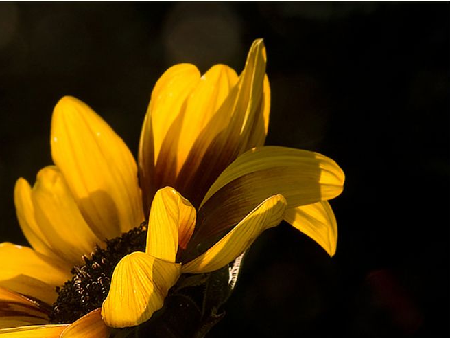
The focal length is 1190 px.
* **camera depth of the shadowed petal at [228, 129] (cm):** 28.0
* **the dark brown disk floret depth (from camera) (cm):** 30.0
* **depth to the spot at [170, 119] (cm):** 29.5
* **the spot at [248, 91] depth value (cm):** 27.1
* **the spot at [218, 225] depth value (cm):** 26.9
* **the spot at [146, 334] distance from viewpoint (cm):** 25.5
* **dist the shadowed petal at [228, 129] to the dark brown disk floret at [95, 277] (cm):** 5.2
